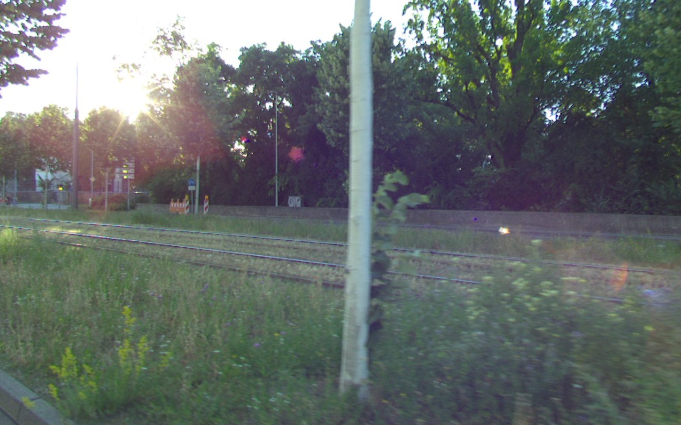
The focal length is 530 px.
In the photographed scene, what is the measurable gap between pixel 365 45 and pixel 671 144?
2377 centimetres

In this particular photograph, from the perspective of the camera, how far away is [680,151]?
71.1 ft

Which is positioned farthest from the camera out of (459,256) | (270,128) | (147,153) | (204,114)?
(147,153)

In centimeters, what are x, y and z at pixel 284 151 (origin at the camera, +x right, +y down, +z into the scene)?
(-424, -448, 4027)

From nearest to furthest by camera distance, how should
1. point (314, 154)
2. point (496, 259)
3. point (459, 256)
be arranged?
point (496, 259), point (459, 256), point (314, 154)

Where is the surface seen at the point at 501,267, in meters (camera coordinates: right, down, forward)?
(2.79, 0.93, 9.26)

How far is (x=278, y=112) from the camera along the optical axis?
4209cm

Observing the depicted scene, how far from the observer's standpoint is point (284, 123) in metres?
40.7

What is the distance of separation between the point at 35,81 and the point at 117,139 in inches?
870

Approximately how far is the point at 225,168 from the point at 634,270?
3974cm

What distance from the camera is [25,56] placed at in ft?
33.5

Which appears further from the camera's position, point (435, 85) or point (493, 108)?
point (493, 108)

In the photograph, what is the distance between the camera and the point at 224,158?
4085 cm

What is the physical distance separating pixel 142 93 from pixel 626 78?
140ft

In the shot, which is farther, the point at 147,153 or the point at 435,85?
the point at 147,153

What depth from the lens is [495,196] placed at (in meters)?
27.0

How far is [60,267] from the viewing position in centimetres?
943

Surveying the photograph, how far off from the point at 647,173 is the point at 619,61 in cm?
580

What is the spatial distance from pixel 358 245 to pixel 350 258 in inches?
124

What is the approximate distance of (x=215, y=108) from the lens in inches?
966

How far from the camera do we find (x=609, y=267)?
9506 millimetres

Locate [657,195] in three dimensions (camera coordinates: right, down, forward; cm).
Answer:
(1321, -67, 2182)

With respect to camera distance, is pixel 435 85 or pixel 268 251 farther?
pixel 435 85
